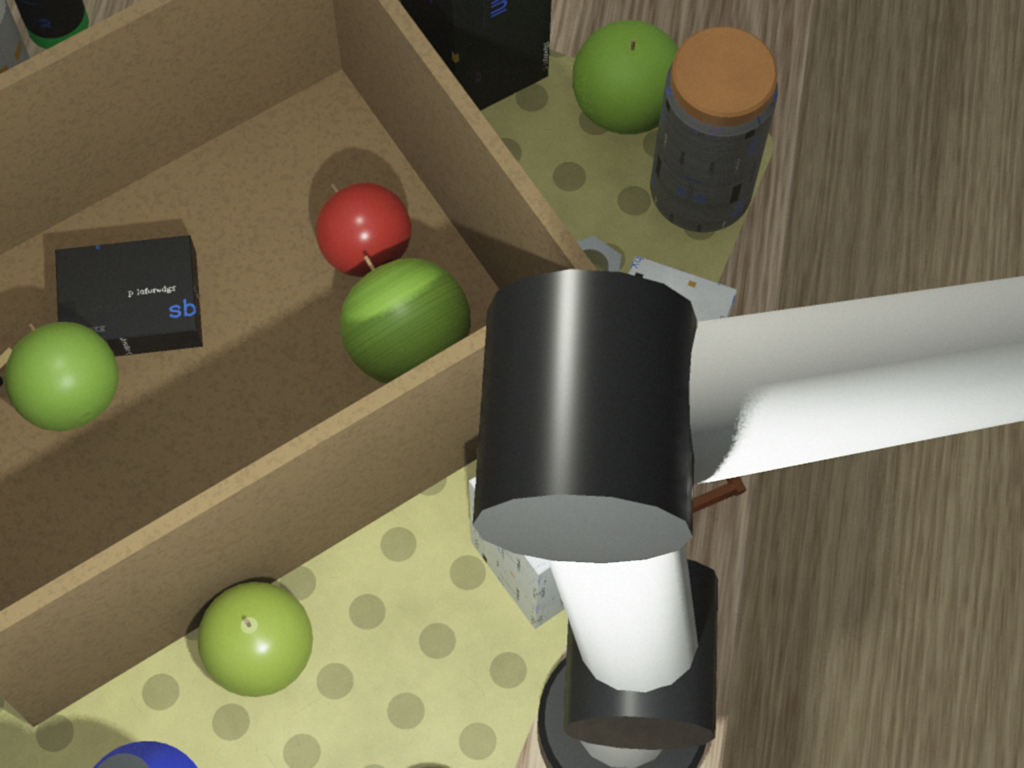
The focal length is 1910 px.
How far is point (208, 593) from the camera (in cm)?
112.8
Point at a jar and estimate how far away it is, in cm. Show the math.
Position in the image: (713, 128)
Opposite edges: (660, 118), (766, 140)
Apparent size = √((766 − 660)² + (140 − 118)²) = 108 px
Actual size ≈ 6.7 cm
Depth = focal length × actual size / apparent size = 1910 × 6.7 / 108 = 118.5 cm
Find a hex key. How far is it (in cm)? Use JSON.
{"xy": [719, 493], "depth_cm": 119.5}
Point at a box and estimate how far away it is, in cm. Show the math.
Position in the image: (133, 293)
Opposite edges: (57, 306), (198, 290)
Apparent size = √((198 − 57)² + (306 − 290)²) = 142 px
Actual size ≈ 9.0 cm
Depth = focal length × actual size / apparent size = 1910 × 9.0 / 142 = 121.1 cm
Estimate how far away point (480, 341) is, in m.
1.057
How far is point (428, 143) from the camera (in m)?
1.216
